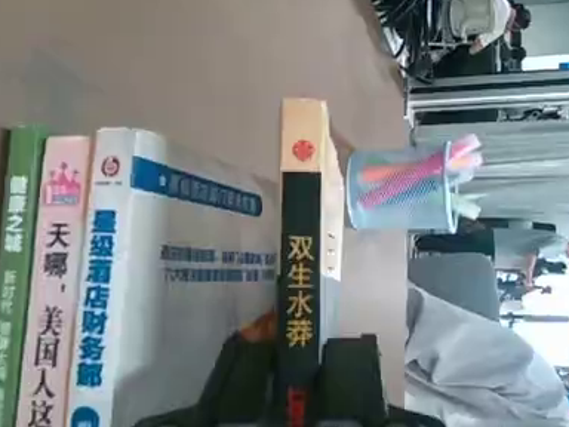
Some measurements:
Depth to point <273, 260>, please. 266 millimeters
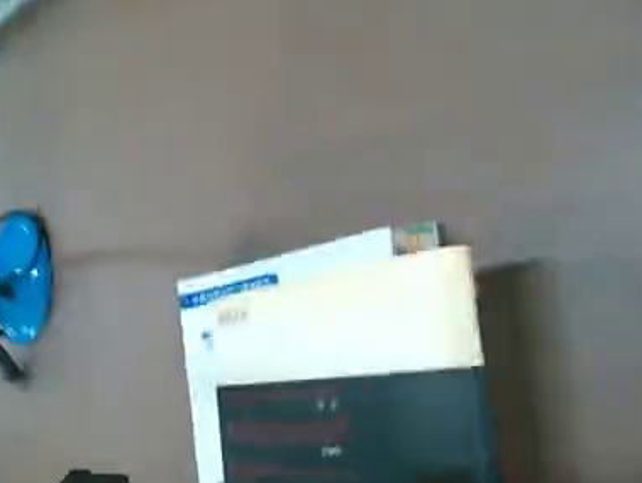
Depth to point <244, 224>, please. 439 millimeters
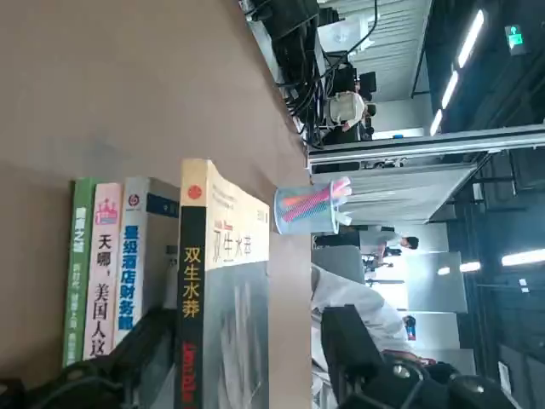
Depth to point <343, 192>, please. 550 millimeters
